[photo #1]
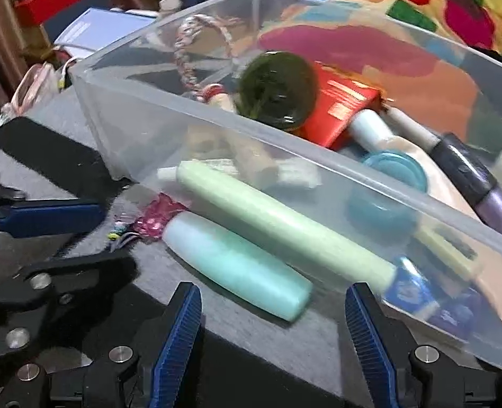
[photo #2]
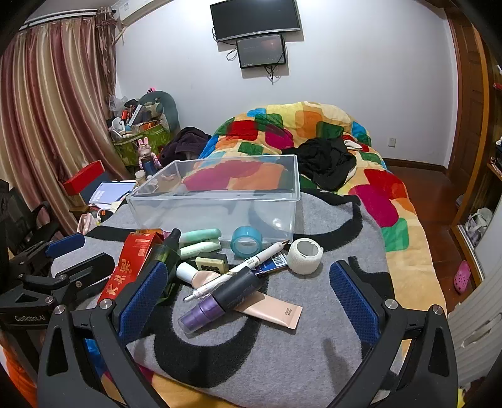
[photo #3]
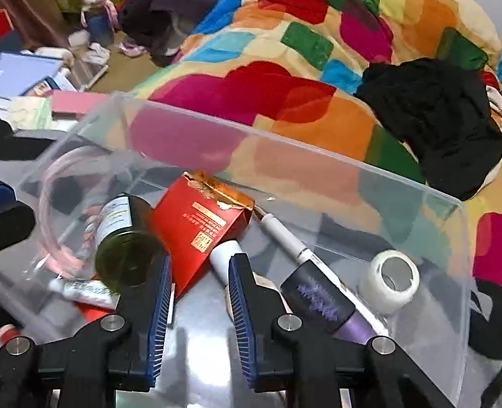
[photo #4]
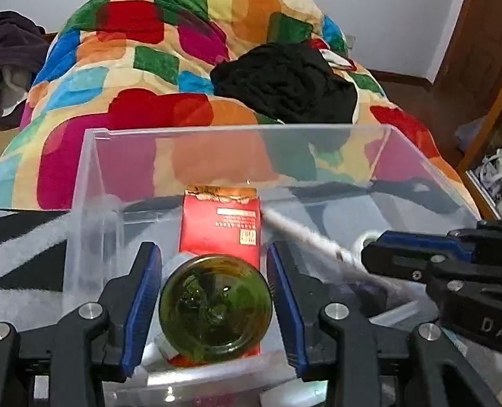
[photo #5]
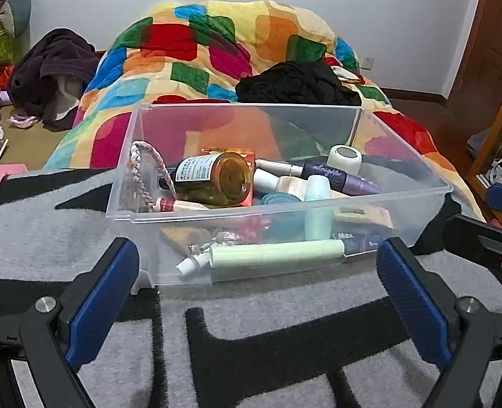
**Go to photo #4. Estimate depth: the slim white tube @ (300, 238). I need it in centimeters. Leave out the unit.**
23.4

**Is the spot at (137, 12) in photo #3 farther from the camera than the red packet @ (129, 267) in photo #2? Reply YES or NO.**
YES

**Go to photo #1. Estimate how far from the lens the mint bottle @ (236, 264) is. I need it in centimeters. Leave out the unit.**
13.3

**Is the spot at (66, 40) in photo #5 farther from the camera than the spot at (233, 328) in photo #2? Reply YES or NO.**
YES

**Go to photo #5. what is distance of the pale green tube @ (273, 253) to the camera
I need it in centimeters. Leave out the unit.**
20.8

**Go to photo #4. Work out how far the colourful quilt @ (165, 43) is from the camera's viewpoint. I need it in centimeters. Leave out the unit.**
61.7

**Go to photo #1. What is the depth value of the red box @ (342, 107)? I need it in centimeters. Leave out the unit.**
18.9

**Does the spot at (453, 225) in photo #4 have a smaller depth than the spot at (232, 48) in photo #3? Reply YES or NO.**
YES

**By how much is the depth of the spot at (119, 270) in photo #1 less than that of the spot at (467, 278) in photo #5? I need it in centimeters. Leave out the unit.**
9.3

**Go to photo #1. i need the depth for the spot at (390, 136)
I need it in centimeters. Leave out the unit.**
17.6

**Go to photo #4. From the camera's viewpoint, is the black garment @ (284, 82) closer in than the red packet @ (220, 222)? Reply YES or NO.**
NO

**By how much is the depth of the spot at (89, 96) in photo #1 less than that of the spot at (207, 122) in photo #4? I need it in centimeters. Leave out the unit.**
30.6

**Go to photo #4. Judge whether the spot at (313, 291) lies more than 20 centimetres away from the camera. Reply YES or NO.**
NO

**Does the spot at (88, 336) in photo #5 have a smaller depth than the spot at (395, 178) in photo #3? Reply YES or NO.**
YES

